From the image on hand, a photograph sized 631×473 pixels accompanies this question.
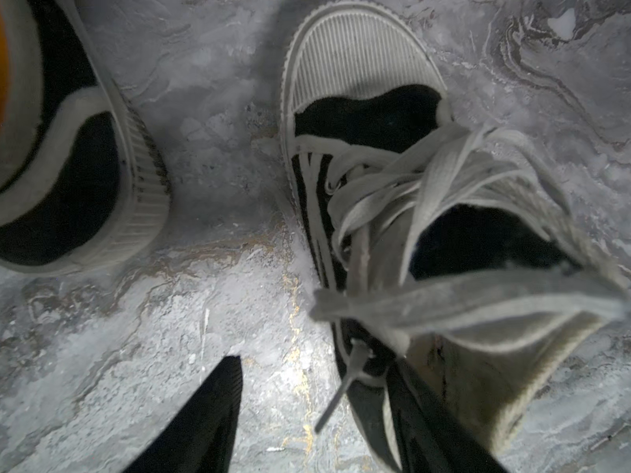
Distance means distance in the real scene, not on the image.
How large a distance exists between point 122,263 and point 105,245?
1.77 inches

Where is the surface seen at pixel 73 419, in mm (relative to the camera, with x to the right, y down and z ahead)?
(-143, 102, 161)

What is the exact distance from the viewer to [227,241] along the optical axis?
0.16 metres

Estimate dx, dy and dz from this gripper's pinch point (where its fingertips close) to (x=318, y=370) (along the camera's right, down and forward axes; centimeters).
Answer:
(0.2, 3.6, 7.9)

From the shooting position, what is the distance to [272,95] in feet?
0.50

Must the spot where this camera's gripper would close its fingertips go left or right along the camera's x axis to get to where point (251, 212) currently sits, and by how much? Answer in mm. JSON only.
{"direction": "left", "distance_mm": 39}

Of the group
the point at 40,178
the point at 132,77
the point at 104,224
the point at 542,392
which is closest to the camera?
the point at 40,178

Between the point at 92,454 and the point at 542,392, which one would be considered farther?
the point at 542,392

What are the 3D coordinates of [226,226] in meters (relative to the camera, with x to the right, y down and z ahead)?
(-0.053, -0.006, 0.159)

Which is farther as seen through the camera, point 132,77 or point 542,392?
point 542,392

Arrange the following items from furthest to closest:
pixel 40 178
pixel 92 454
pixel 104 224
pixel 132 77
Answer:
pixel 92 454
pixel 132 77
pixel 104 224
pixel 40 178

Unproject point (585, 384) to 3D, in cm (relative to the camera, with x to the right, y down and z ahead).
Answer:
(20.3, 10.4, 20.4)

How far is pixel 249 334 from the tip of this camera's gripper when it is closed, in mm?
83

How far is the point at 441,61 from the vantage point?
16.2 centimetres

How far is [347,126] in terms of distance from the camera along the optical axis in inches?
5.79

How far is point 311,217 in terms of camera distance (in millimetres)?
132

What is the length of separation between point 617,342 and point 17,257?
36.2 centimetres

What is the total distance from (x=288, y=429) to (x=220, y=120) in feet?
0.61

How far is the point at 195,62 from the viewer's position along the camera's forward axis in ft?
0.48

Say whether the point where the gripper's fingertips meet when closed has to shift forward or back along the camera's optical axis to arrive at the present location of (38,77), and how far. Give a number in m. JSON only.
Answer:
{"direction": "back", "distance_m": 0.017}

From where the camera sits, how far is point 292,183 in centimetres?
15.2

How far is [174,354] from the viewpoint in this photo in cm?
16.4

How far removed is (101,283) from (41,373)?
0.06 metres

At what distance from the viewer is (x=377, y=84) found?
0.16 meters

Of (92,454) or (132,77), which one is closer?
(132,77)

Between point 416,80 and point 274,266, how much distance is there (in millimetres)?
138

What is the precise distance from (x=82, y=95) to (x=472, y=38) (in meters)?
0.21
